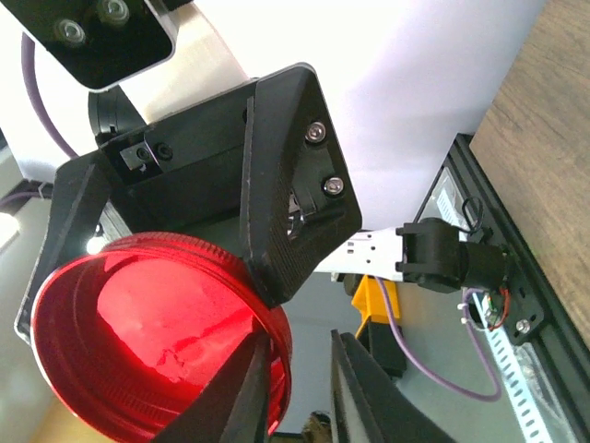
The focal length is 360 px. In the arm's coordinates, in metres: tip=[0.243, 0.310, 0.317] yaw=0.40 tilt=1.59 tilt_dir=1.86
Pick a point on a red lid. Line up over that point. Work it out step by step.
Red lid: pixel (138, 322)
Going straight down, the gripper lands at: (299, 351)
Gap right in the image ~ -0.006 m
Gap up in the image ~ 0.007 m
Image right, in the arm's axes = (cos(yaw), sin(yaw)) = (cos(0.40), sin(0.40)) = (0.921, 0.389)
Image up, in the arm's axes = (-sin(yaw), cos(yaw)) = (-0.389, 0.921)
Move = gap right * image right + gap up * image up = -0.006 * (0.921, 0.389) + 0.007 * (-0.389, 0.921) = (-0.008, 0.004) m
New position = tip + move = (0.243, 0.310) + (-0.008, 0.004) = (0.235, 0.314) m
Length of the move = sqrt((-0.008)**2 + 0.004**2) = 0.009 m
Lined up to begin with (within 0.02 m)? 0.009 < 0.02, so yes
